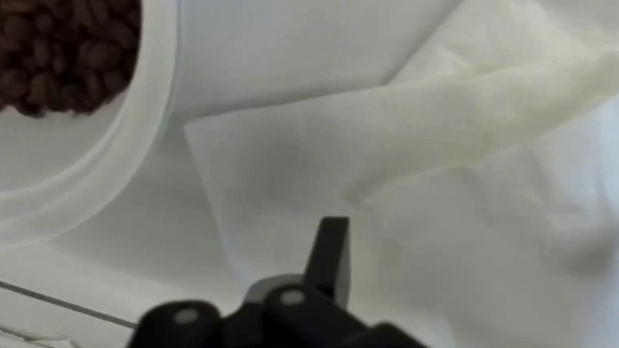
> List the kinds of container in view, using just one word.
Tub
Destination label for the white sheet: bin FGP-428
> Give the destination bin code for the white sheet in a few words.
Bin FGP-428
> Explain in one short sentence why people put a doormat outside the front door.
It lets people wipe dirt off their shoes before coming in.
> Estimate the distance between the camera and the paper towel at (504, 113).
155 mm.
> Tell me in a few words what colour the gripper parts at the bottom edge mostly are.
Mostly black
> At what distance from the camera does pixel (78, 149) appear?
178 mm.
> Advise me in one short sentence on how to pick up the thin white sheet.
Pinch it gently by a loose edge so it doesn't tear.
